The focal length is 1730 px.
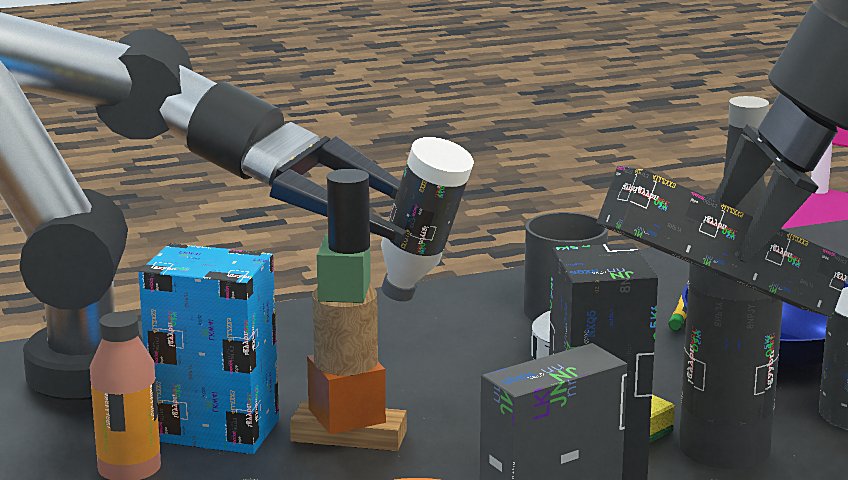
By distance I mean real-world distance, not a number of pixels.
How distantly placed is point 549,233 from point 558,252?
1.321 feet

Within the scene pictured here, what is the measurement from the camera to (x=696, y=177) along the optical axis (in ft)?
13.69

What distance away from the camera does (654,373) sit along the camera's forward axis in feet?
5.17

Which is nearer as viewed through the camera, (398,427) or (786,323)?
(398,427)

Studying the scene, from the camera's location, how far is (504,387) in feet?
3.75

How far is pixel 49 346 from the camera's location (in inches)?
60.79

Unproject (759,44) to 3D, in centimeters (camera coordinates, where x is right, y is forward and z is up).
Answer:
(103.0, 530.2, 60.0)

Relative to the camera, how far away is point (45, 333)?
1574mm

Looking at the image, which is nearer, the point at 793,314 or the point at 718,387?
the point at 718,387

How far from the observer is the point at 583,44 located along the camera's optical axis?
5.30 metres

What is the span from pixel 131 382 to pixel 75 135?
321.3 centimetres

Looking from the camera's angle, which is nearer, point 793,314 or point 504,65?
point 793,314

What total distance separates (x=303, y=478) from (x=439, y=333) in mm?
301

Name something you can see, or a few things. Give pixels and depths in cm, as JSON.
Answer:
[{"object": "cube", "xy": [346, 398], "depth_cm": 141.7}, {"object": "bottle", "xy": [730, 346], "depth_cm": 137.1}]

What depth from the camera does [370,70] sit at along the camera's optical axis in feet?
16.54

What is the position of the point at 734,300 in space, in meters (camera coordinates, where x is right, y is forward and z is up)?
(0.244, 1.356, -0.048)

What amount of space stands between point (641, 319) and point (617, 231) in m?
0.10

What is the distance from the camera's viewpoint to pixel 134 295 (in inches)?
138.30
